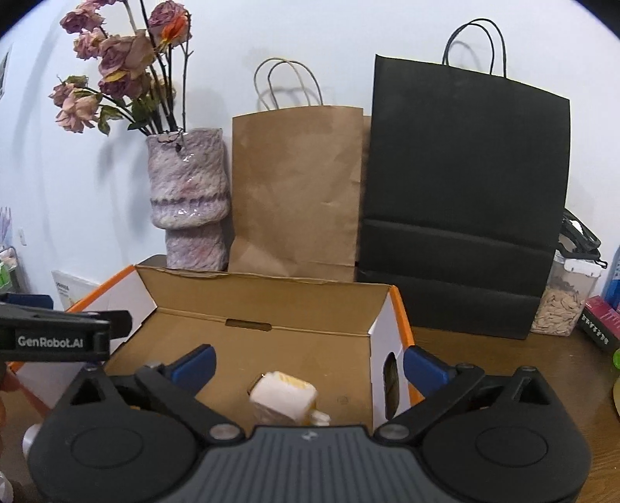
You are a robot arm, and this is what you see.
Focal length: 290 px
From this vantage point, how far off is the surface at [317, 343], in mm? 318
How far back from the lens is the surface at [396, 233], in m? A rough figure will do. 0.32
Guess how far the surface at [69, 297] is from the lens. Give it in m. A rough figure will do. 0.84
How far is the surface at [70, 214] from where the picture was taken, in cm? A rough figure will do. 66
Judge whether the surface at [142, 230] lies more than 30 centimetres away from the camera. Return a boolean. true
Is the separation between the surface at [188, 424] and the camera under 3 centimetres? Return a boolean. false
